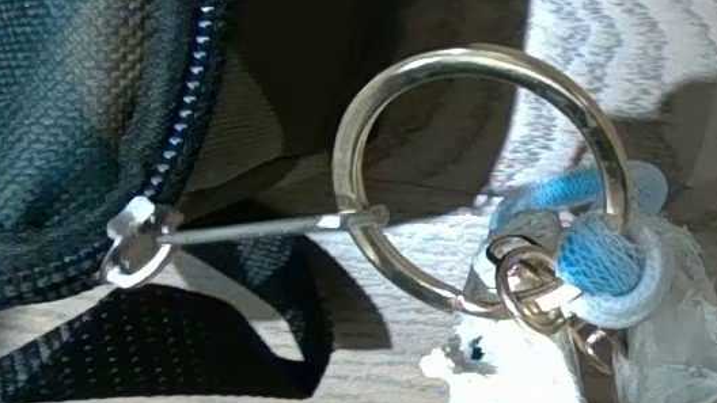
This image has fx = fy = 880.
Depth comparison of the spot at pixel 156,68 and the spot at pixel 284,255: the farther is the spot at pixel 284,255.
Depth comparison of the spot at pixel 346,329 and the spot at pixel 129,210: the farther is the spot at pixel 346,329.
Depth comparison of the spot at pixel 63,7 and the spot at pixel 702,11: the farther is the spot at pixel 702,11.
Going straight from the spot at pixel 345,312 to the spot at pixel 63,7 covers 19 centimeters.
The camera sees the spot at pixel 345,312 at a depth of 30 centimeters.
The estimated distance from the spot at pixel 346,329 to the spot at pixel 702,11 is 15 centimeters.
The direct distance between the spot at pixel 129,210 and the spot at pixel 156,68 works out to 2 centimeters.
